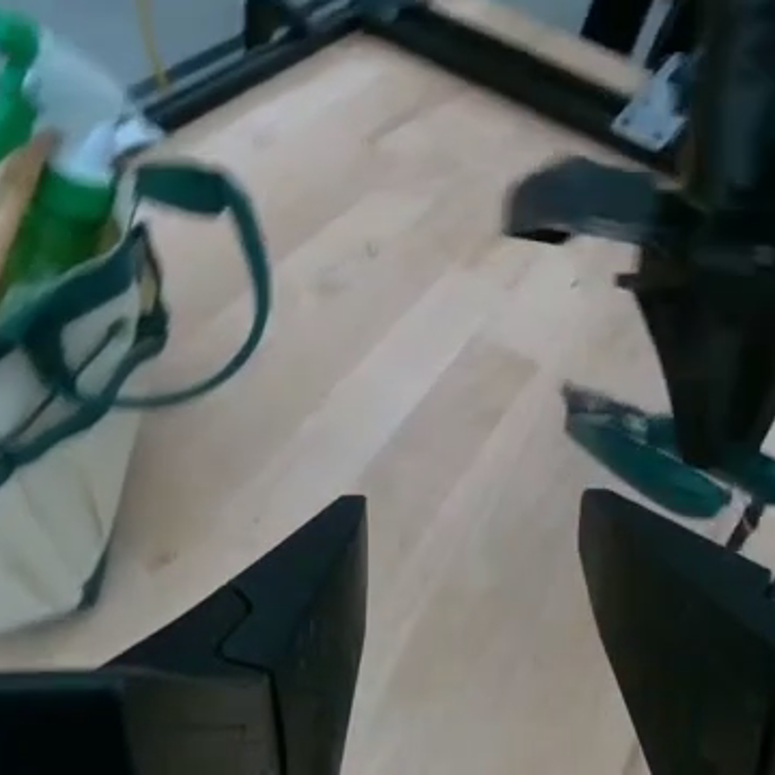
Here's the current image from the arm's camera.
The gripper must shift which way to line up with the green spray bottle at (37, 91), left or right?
left
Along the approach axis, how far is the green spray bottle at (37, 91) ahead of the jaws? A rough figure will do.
roughly 18 centimeters
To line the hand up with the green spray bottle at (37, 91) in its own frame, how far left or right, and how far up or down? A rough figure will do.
left by 14 centimeters, up by 7 centimeters
